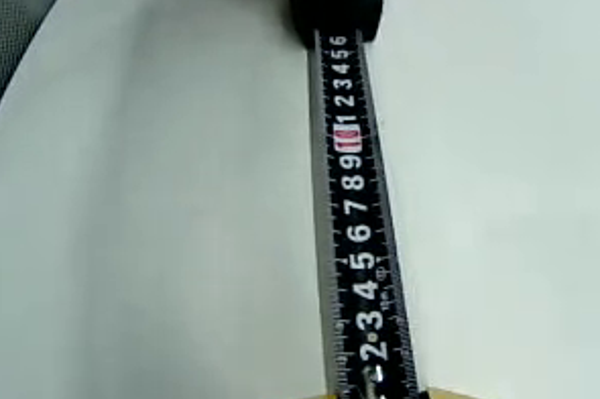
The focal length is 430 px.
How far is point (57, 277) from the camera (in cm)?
14.7
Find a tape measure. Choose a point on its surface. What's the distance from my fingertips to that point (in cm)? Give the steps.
Where the fingertips would meet: at (377, 393), depth ≈ 12.5 cm
Tape measure: at (367, 326), depth ≈ 12.8 cm
Forward = object depth - fingertip depth = 12.8 - 12.5 = 0.3 cm
Right of the fingertips ≈ -0.3 cm
Down from the fingertips ≈ -2.2 cm
Total distance = √(forward² + right² + down²) = √(0.3² + (-0.3)² + (-2.2)²) = 2.2 cm
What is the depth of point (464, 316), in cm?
14.3
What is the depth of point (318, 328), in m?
0.141
